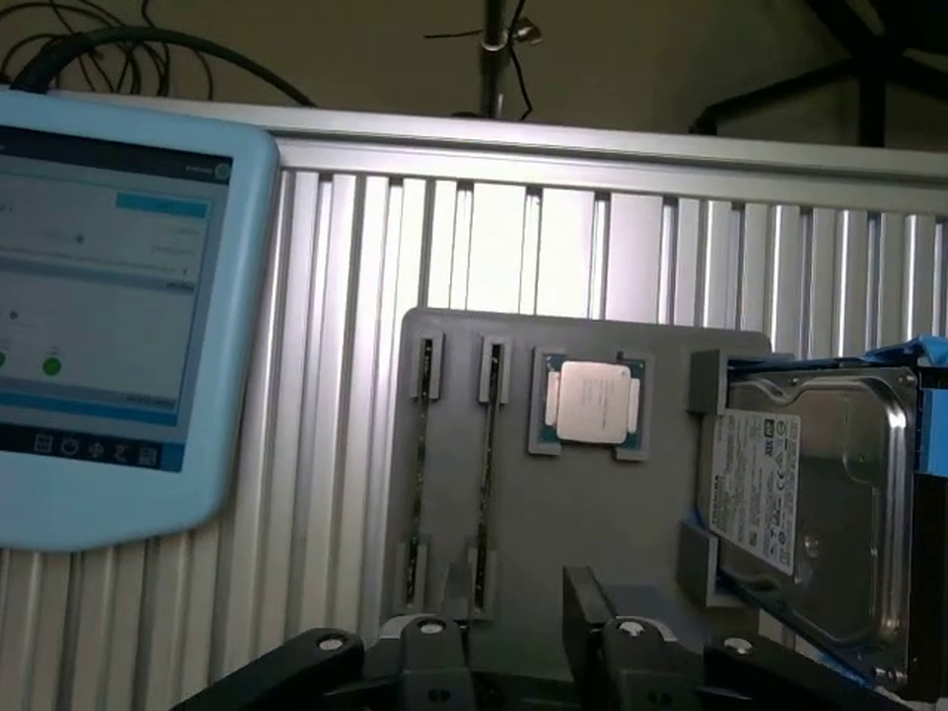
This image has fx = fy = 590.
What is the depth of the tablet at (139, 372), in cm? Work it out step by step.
Real size ≈ 21.8 cm
Opposite edges: (139, 110), (139, 538)
Apparent size = 538 − 110 = 428 px
Depth = focal length × real size ÷ apparent size = 590 × 21.8 ÷ 428 = 30.1 cm
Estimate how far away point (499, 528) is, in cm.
31.9
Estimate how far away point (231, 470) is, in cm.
30.3
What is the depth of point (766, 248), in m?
0.338
